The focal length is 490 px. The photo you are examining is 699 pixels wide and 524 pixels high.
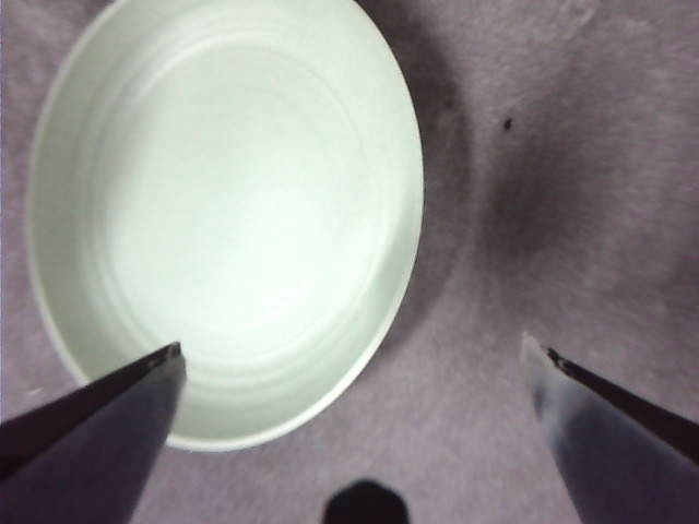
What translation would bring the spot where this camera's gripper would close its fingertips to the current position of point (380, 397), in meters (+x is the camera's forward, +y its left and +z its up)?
(0.064, -0.009, -0.029)

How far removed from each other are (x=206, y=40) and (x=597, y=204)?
0.18 meters

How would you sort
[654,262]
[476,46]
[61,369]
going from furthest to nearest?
[61,369], [476,46], [654,262]

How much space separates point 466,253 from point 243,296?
102 mm

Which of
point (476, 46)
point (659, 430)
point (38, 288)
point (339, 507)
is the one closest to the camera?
point (659, 430)

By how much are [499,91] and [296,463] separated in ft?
0.56

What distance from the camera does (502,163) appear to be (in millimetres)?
177

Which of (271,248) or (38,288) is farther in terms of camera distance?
(38,288)

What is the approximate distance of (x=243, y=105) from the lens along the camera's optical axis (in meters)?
0.22

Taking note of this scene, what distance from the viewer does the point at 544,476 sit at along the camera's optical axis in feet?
0.57

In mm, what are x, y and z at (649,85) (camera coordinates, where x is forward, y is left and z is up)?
(160, -94, 57)

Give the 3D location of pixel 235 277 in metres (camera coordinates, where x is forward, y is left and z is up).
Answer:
(0.223, 0.056, -0.008)

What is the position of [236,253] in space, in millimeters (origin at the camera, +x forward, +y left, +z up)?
(223, 55, 3)

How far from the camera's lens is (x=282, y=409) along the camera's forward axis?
7.57 inches

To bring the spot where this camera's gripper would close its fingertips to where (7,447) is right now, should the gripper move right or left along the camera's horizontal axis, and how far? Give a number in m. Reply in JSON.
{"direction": "left", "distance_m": 0.055}

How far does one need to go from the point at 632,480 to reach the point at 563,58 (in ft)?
0.45

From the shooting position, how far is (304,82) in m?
0.20

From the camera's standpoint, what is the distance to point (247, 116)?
0.22 metres

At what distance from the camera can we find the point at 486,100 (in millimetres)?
179

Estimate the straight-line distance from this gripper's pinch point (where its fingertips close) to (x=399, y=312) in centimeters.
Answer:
6.3

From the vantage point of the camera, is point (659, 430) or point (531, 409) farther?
point (531, 409)

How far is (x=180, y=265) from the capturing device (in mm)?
234

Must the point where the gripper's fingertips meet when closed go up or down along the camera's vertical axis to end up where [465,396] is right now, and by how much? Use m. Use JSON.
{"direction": "down", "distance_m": 0.025}

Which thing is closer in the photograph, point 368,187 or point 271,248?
point 368,187

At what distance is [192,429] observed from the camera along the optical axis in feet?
0.68

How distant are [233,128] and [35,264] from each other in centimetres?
11.9

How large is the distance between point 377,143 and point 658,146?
94mm
